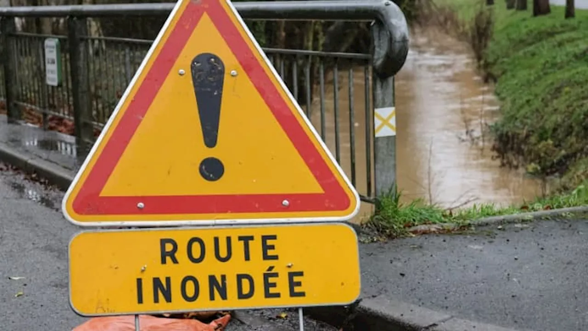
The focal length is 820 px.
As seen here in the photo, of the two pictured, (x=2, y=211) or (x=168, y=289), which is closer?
(x=168, y=289)

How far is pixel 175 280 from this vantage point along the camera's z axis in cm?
293

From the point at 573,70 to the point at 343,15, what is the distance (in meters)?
16.6

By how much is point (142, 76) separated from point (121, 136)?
229 millimetres

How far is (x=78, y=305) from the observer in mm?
2910

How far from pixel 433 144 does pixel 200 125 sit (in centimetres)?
1500

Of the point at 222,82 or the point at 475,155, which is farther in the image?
the point at 475,155

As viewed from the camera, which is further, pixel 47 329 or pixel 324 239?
pixel 47 329

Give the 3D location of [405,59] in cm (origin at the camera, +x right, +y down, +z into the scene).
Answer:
(65, -62, 480)

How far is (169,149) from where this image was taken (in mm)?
2969

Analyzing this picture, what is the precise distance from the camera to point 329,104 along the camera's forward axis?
17.5 metres

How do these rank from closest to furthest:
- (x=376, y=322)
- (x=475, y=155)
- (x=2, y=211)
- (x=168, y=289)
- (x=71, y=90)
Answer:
1. (x=168, y=289)
2. (x=376, y=322)
3. (x=2, y=211)
4. (x=71, y=90)
5. (x=475, y=155)

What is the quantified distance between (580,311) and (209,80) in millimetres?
2151

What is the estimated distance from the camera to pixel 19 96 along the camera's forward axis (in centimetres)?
968

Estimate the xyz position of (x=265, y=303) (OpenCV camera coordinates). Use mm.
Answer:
(-102, 496, 2945)

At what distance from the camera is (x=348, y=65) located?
5.17 metres

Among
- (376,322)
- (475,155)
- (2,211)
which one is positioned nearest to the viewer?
(376,322)

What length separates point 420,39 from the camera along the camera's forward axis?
3969 centimetres

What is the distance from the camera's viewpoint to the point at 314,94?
31.1 feet

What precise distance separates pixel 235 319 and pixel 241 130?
146 centimetres

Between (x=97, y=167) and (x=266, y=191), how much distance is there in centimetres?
61

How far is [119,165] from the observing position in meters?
2.94

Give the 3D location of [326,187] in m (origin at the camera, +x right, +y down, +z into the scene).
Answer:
(0.12, 0.08, 2.98)
